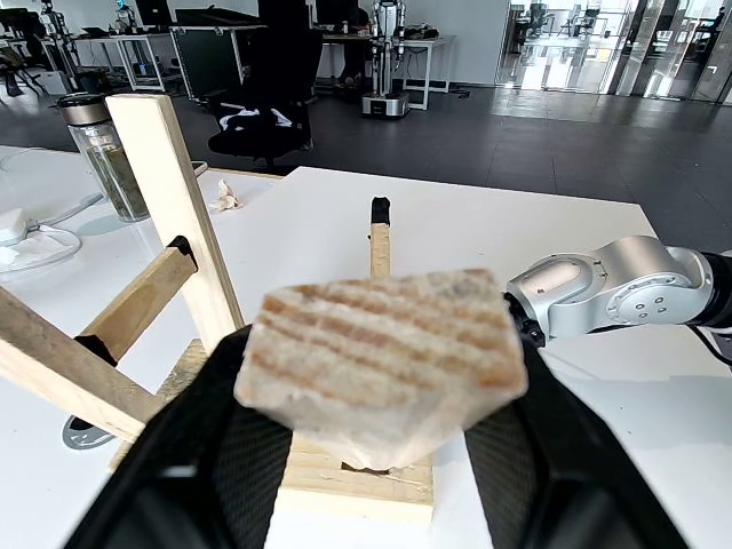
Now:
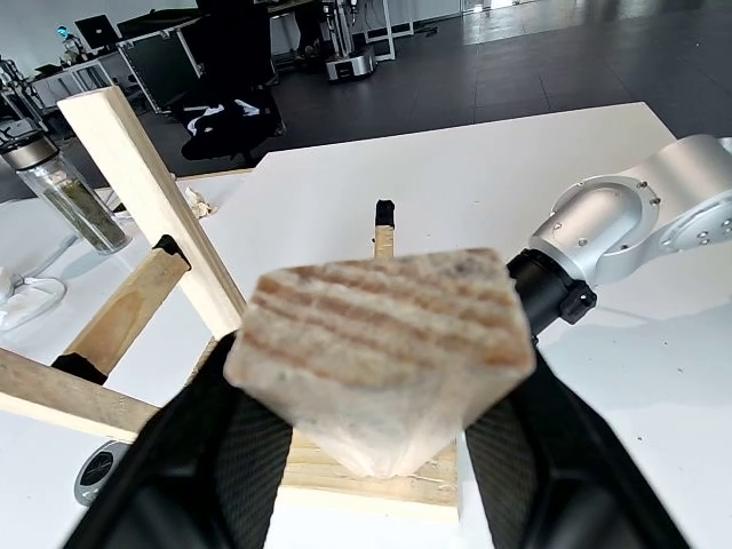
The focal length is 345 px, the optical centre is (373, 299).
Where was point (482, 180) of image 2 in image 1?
[481, 238]
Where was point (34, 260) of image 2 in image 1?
[54, 210]
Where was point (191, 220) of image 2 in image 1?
moved
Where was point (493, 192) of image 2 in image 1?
[488, 251]
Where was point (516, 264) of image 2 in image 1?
hidden
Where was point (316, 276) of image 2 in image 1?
moved
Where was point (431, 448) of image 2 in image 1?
on the gripper
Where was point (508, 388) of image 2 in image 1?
on the gripper
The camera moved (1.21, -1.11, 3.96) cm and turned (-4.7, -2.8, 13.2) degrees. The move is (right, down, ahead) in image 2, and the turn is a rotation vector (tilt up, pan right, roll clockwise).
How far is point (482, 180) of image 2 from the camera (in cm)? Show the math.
In image 1: (481, 238)
Lens distortion: small
Corrected for the turn = (481, 238) rotated by (4.7, 2.8, -13.2) degrees = (481, 181)
Shift in x = 481 − 482 = -1 px, too small to triangulate
Depth by eye ≈ 44.2 cm
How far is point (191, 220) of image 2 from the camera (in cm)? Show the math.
In image 1: it moved, so can't triangulate
Depth by eye ≈ 18.5 cm
